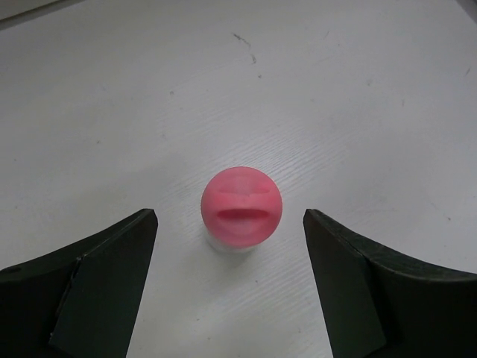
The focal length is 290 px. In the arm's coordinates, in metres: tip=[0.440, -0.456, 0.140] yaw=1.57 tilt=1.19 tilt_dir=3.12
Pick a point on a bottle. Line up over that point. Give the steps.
Bottle: pixel (241, 207)
Where the gripper would land: (229, 214)
Offset right in the picture ~ 0.006 m
Offset up in the picture ~ 0.001 m
Picture right, in the arm's axes = (cos(yaw), sin(yaw)) = (cos(1.57), sin(1.57)) = (0.001, 1.000)
Picture up, in the arm's axes = (-sin(yaw), cos(yaw)) = (-1.000, 0.001)
Move = offset right * picture right + offset up * picture up = 0.006 * (0.001, 1.000) + 0.001 * (-1.000, 0.001) = (-0.001, 0.006) m
Target = tip + move = (0.440, -0.456) + (-0.001, 0.006) = (0.439, -0.450) m
Length of the move = sqrt((-0.001)**2 + 0.006**2) = 0.006 m
Lined up before the move (within 0.02 m)? 0.006 < 0.02, so yes
